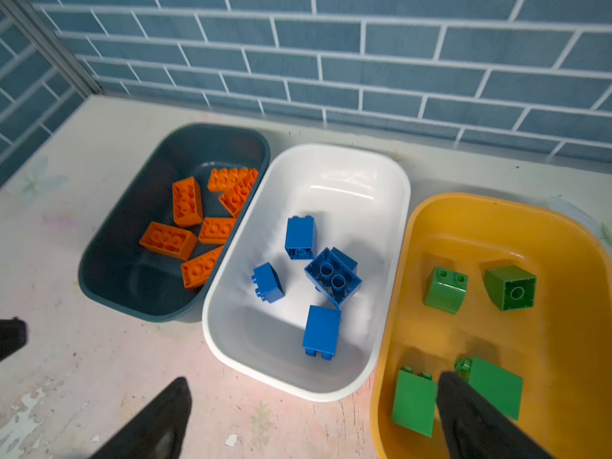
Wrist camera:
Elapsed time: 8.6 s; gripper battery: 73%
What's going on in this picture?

Three tubs sit side by side on a worn pale surface, holding orange, blue and green toy bricks, with dark gripper parts showing at the edge of the view.

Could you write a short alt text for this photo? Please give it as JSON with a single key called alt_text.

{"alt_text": "Toy bricks sorted by colour into three plastic tubs on a worn surface"}

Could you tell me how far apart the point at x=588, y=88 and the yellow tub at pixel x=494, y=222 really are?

approximately 7.5 inches

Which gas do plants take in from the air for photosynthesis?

Carbon dioxide

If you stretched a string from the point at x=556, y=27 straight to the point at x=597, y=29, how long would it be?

approximately 1.3 inches

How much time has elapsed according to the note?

8.6 s

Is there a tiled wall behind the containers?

Yes, a wall of tiles with pale grout lines runs behind them.

